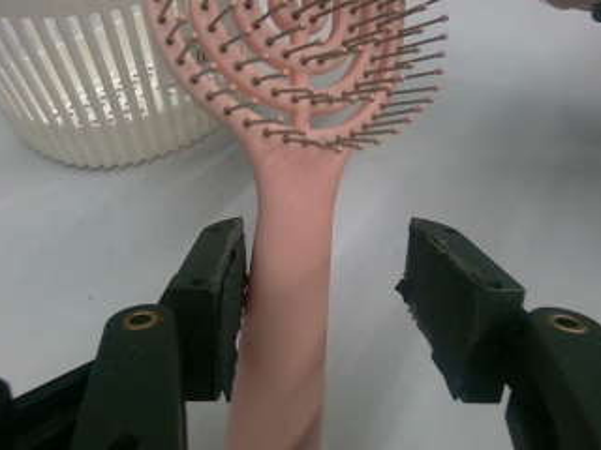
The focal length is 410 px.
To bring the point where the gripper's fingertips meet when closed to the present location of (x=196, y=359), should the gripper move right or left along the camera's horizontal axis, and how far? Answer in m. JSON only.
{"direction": "left", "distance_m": 0.026}

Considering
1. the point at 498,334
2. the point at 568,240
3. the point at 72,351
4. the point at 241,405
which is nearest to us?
the point at 498,334

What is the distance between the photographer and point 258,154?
9.7 cm

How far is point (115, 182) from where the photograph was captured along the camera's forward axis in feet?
0.70

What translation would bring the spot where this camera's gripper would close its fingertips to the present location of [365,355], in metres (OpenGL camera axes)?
(0.019, -0.044, -0.048)

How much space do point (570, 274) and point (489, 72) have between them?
175mm

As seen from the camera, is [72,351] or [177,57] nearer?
[177,57]

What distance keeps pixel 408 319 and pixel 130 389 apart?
139 mm

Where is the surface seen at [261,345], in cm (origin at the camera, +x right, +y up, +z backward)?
(-0.9, -2.8, -9.3)

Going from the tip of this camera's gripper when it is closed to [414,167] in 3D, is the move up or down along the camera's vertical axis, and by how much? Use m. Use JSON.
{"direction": "up", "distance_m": 0.040}

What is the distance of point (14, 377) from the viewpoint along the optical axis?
149 millimetres

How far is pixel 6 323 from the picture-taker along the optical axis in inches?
6.38

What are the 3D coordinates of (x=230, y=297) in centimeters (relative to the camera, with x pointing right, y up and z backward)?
(-1.4, -1.5, -8.3)

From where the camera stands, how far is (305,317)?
9.4 centimetres

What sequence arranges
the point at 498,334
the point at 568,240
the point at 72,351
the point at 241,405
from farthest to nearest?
1. the point at 568,240
2. the point at 72,351
3. the point at 241,405
4. the point at 498,334

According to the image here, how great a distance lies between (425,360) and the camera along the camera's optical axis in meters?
0.16

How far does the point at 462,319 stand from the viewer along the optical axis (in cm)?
7.7

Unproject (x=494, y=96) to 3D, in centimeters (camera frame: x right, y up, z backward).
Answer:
(13.3, 8.8, -28.1)

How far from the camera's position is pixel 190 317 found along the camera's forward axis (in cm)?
7.2

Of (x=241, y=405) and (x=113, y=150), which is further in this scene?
(x=113, y=150)

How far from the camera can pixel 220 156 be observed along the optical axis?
0.755ft

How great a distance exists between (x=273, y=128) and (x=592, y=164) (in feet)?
0.75

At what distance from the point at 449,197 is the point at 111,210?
17.5 centimetres

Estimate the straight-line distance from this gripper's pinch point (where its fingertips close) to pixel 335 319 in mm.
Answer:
66

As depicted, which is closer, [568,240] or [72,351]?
[72,351]

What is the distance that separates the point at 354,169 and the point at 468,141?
0.08 m

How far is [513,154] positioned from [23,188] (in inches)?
10.78
